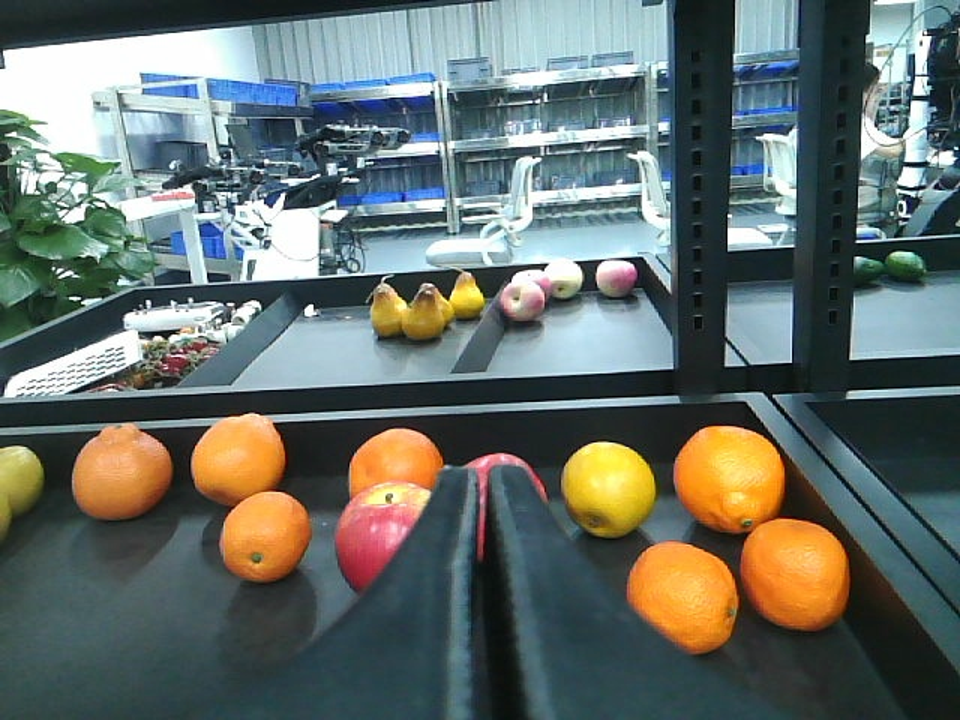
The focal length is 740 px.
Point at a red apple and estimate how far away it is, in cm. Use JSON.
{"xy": [521, 299], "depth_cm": 135.5}
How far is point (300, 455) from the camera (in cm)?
83.1
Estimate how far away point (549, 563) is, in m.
0.086
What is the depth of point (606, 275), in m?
1.486
